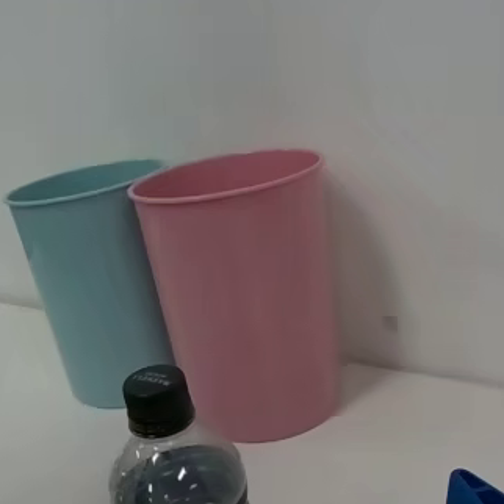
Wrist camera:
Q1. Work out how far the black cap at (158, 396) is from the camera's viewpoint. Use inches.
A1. 10.9 in.

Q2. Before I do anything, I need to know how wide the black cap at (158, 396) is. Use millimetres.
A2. 30 mm.

